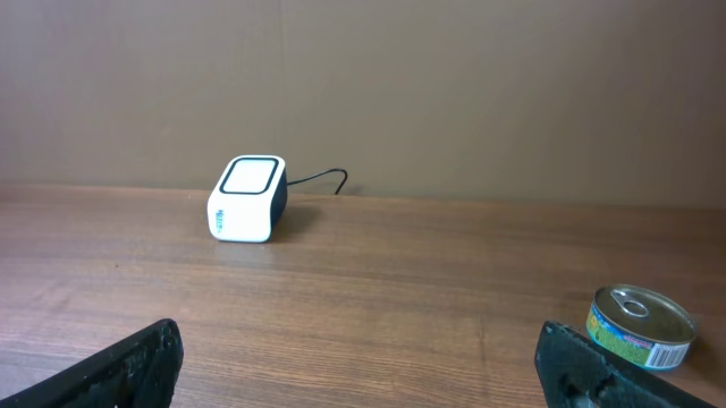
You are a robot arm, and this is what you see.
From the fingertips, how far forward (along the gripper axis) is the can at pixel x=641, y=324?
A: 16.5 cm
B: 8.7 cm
A
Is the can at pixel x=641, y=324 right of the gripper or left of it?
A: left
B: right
B
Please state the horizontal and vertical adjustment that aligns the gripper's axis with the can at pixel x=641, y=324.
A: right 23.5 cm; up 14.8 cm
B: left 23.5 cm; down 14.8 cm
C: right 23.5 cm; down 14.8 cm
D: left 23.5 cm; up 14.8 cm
C
